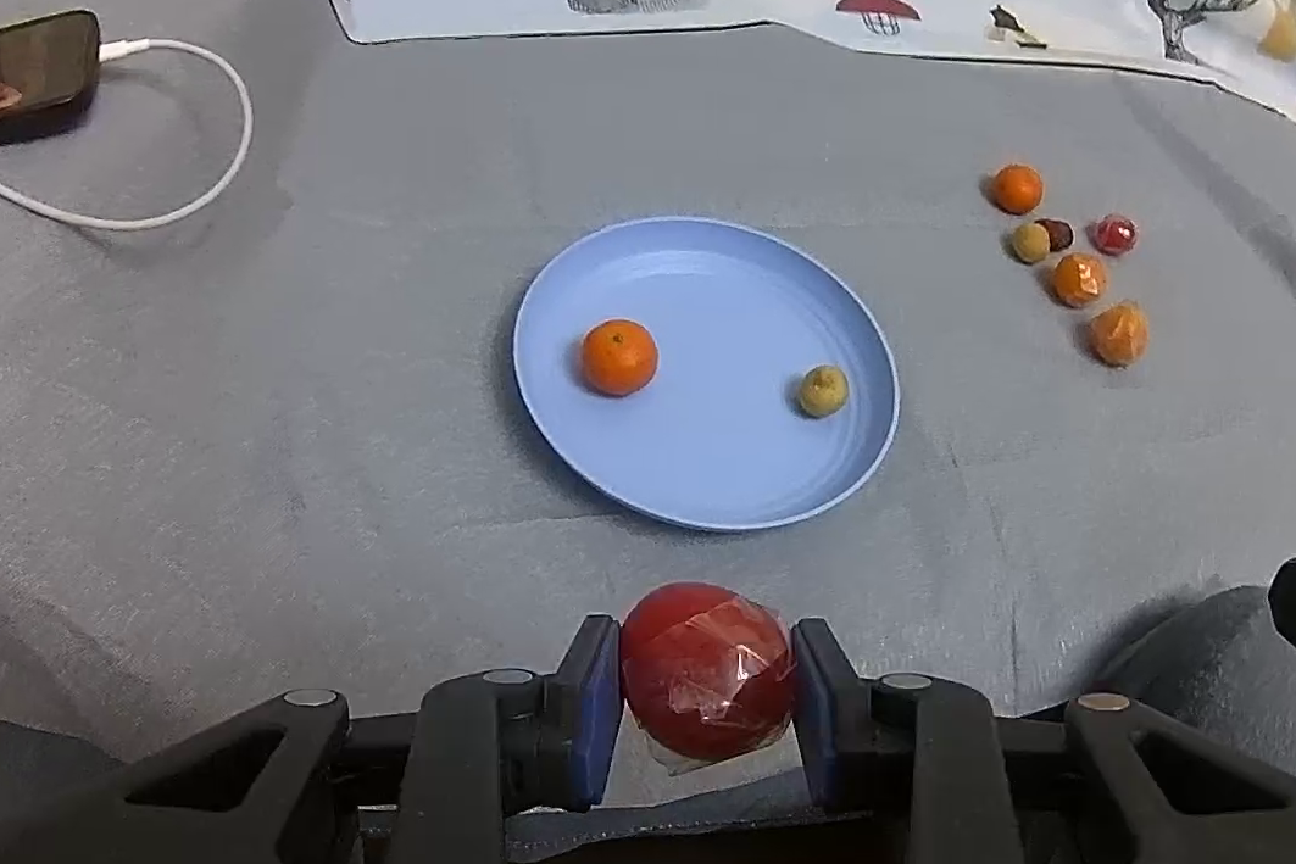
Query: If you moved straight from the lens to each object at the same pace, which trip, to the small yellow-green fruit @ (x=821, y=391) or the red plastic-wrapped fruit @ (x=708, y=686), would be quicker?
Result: The red plastic-wrapped fruit
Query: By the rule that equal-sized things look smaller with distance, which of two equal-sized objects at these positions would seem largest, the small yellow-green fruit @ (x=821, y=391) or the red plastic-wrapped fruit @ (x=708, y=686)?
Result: The red plastic-wrapped fruit
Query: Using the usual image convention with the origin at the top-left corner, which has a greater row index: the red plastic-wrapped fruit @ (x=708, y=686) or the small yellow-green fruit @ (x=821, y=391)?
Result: The red plastic-wrapped fruit
